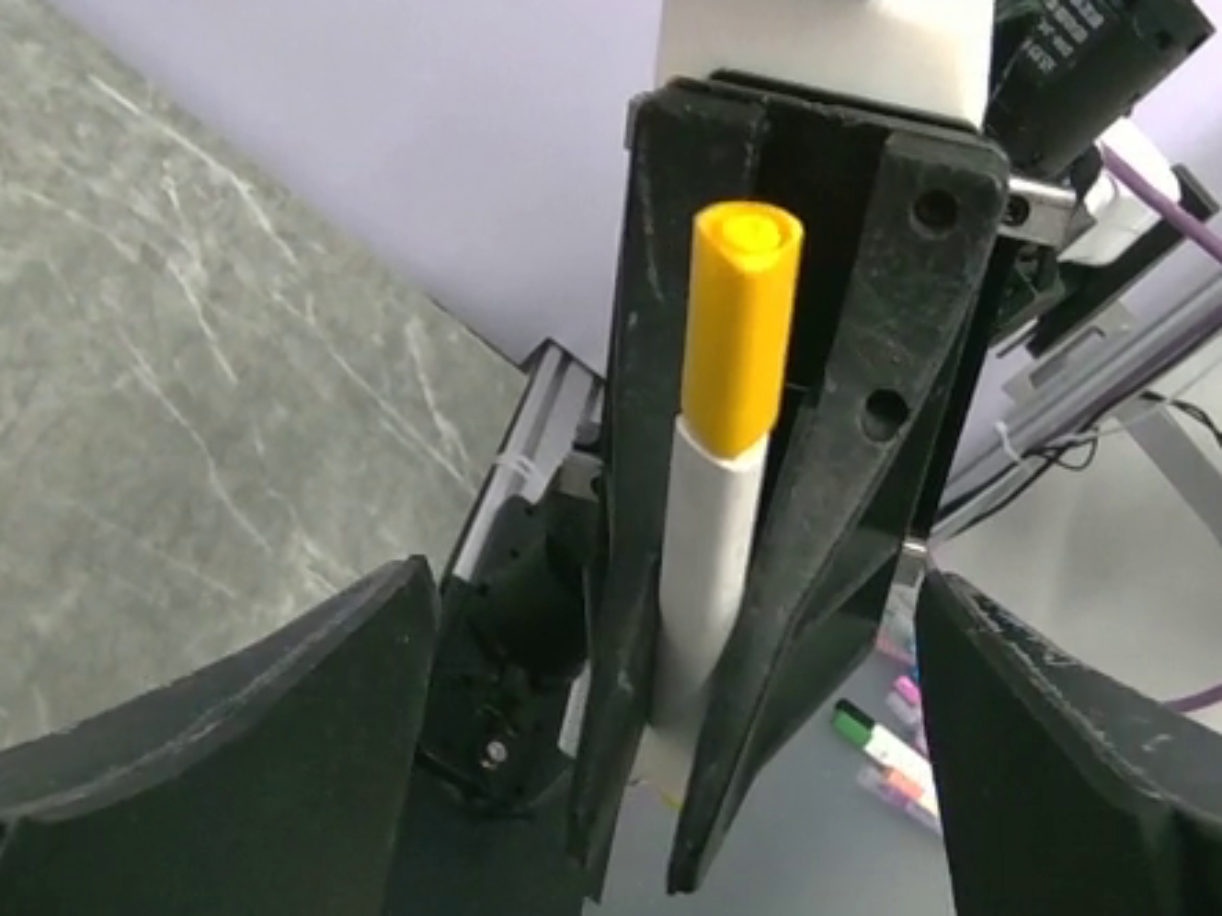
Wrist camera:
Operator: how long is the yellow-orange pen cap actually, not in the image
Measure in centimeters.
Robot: 3.2
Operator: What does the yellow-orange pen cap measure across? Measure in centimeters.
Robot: 1.2
